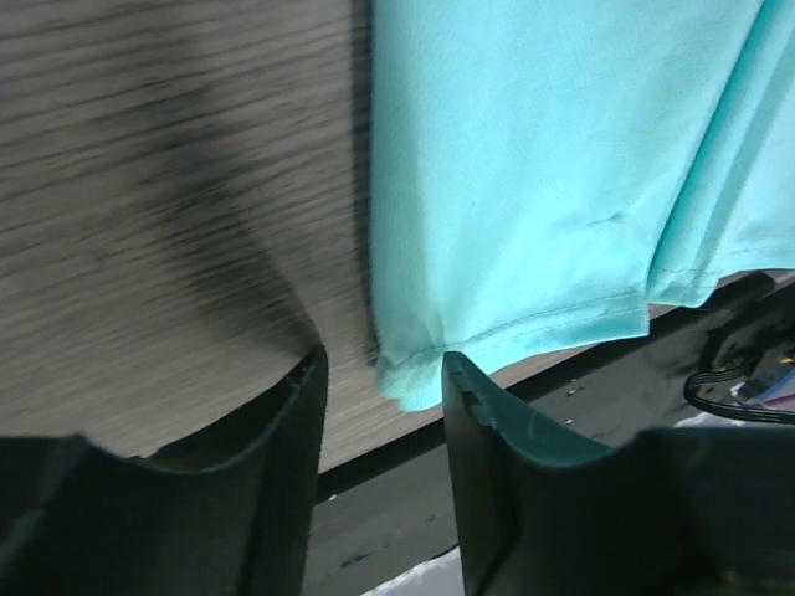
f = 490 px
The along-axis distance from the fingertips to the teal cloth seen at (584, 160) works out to 0.044m.
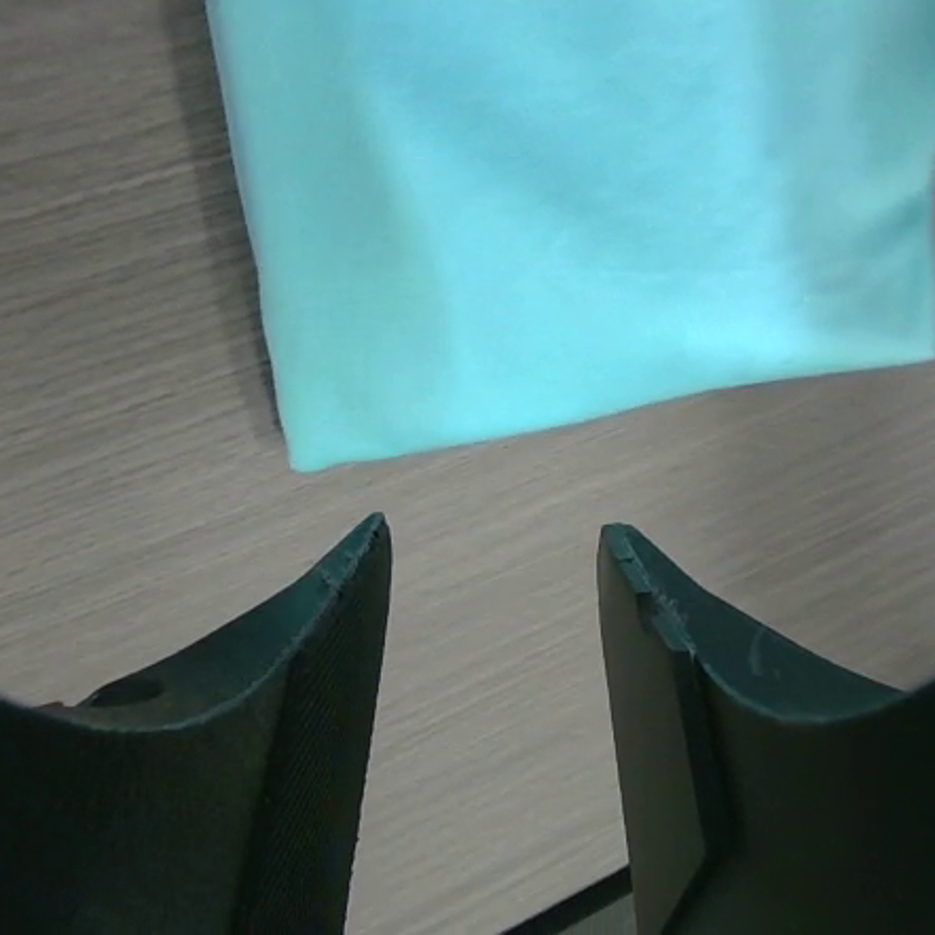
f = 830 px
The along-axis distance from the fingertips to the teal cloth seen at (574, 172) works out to 0.123m.
